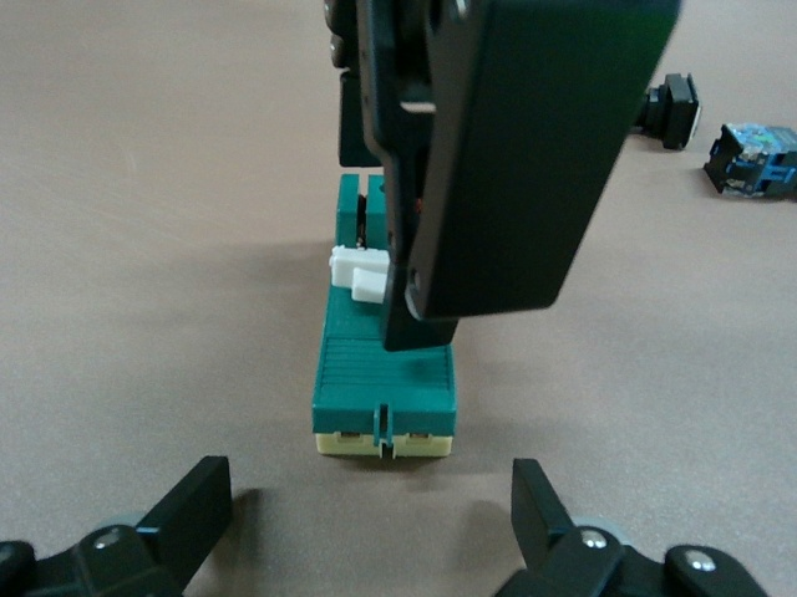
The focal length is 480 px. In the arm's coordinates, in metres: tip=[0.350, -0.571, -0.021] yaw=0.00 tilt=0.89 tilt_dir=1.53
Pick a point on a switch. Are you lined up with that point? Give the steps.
Switch: at (384, 373)
Spot straight below the gripper: (372, 486)
Offset right in the picture ≈ 0.003 m
Offset up in the picture ≈ 0.018 m
Picture right, in the arm's axes = (cos(yaw), sin(yaw)) = (cos(0.00), sin(0.00)) = (1.000, 0.000)
Picture up, in the arm's axes = (-sin(yaw), cos(yaw)) = (0.000, 1.000)
Move = offset right × picture right + offset up × picture up = 0.003 × (1.000, 0.000) + 0.018 × (0.000, 1.000) = (0.003, 0.018) m
Goal = tip + move = (0.350, -0.571) + (0.003, 0.018) = (0.353, -0.553) m
Distance to move = √(0.003² + 0.018²) = 0.018 m
Lined up (within 0.02 m)? 0.018 < 0.02, so yes
